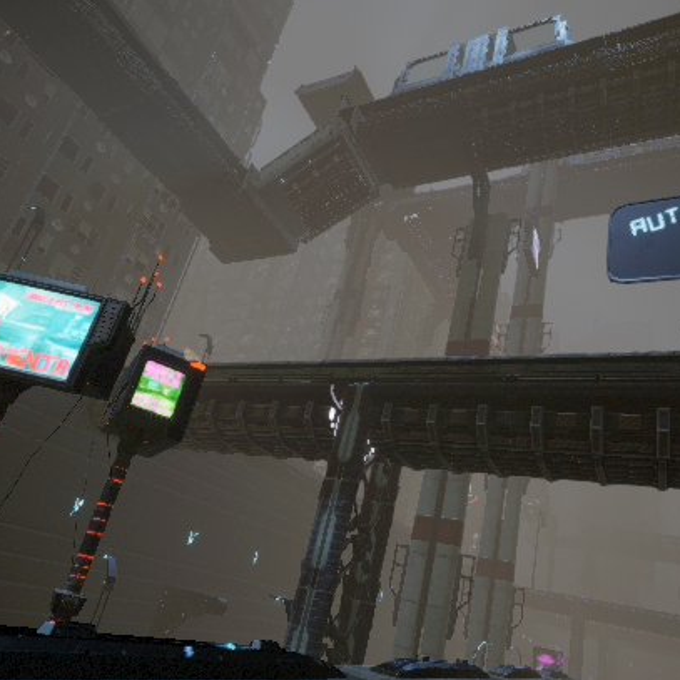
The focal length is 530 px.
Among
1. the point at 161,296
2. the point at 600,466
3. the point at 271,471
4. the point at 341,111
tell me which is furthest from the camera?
the point at 161,296

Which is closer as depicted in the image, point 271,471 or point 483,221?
point 483,221

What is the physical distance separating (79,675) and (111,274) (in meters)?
34.1

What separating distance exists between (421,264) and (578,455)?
48.0m

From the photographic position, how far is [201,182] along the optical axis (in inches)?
1279

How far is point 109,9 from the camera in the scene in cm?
2530

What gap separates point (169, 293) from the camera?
134ft

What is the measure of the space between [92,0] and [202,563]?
26215 mm

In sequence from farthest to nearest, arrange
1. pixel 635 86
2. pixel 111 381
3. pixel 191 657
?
pixel 635 86
pixel 111 381
pixel 191 657

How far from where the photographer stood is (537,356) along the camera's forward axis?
40.3ft

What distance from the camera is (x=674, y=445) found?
1101 centimetres

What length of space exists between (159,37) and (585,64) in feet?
96.0

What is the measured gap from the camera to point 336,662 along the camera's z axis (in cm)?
1329

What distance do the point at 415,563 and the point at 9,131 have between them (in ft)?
104

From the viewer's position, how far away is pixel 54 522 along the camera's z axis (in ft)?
68.7

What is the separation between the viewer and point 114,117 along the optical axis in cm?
2975

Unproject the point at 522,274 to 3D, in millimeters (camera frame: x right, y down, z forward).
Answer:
(13663, -4644, 39868)

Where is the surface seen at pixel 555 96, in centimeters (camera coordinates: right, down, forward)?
(983, -1084, 2506)

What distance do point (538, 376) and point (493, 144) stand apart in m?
17.6

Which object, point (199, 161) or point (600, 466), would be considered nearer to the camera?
point (600, 466)

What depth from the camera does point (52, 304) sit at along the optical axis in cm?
844

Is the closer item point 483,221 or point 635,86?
point 635,86

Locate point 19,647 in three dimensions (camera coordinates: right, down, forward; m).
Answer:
(-2.29, 2.22, 3.74)
